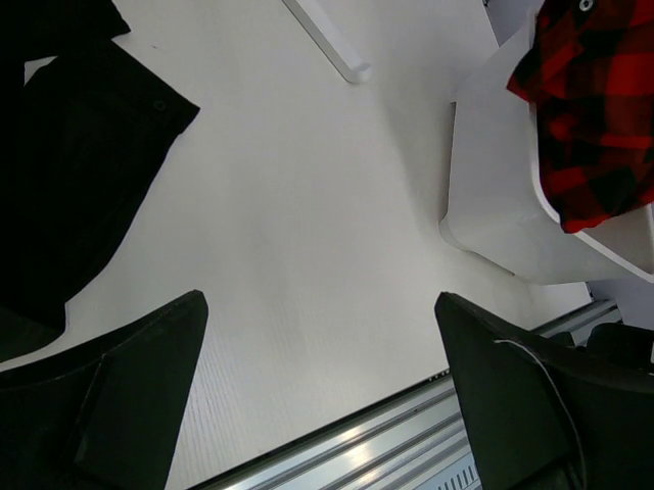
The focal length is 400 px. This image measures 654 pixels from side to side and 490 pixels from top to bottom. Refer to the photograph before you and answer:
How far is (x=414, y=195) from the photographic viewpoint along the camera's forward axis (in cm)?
56.6

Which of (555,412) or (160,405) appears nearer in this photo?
(555,412)

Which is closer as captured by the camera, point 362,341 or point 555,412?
point 555,412

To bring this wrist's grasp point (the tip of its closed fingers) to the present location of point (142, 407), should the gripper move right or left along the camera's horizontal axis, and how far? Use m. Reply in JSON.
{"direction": "left", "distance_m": 0.044}

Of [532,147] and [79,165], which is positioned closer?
[79,165]

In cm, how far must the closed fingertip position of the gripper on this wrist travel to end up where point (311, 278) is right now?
29.4

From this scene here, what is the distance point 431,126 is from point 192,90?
1.220 ft

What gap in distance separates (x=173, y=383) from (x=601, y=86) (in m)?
0.459

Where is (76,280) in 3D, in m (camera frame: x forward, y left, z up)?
(0.319, 0.204, -0.025)

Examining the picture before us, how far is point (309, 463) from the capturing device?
0.385 metres

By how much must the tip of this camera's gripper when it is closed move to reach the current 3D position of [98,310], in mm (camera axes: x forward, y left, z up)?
(180, 189, -32)

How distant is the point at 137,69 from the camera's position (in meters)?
0.398

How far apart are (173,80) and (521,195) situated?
0.398m

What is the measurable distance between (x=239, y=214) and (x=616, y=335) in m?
0.494

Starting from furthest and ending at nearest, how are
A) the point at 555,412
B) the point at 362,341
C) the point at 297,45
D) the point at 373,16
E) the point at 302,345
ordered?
1. the point at 373,16
2. the point at 297,45
3. the point at 362,341
4. the point at 302,345
5. the point at 555,412

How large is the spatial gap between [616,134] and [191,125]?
43.0 cm

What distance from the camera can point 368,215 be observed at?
511mm

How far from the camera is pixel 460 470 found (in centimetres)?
47.7

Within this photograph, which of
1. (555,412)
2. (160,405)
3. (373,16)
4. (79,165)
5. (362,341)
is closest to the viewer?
(555,412)

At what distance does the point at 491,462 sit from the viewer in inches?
4.09

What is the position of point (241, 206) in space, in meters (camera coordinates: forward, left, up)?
(0.422, 0.092, 0.045)

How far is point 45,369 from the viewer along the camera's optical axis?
0.078 meters

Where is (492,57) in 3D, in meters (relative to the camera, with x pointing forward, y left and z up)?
(0.590, -0.244, 0.286)

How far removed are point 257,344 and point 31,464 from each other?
0.333m

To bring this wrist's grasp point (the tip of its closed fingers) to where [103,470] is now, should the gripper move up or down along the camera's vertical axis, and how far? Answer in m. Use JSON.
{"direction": "down", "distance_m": 0.026}

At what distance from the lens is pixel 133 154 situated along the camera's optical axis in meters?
0.373

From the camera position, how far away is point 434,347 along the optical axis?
50.9cm
